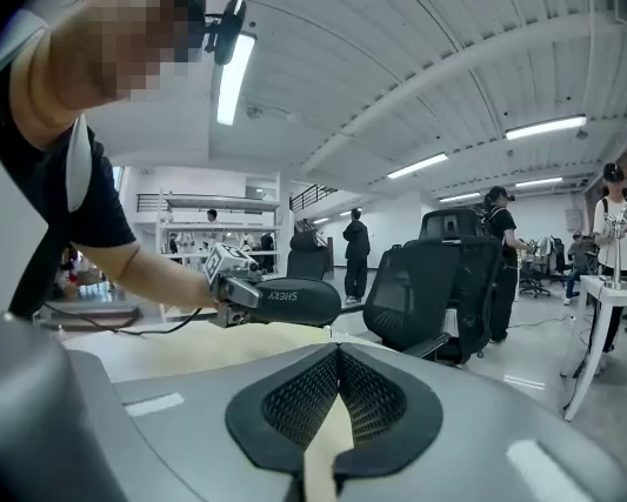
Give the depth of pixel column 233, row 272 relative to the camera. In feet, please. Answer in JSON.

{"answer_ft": 1.1}

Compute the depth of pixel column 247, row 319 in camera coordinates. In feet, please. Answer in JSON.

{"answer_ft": 1.1}

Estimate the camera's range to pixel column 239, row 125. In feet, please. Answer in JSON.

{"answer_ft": 7.6}

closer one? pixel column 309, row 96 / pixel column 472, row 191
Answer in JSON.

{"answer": "pixel column 309, row 96"}

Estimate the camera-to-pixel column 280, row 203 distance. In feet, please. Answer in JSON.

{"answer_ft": 11.3}

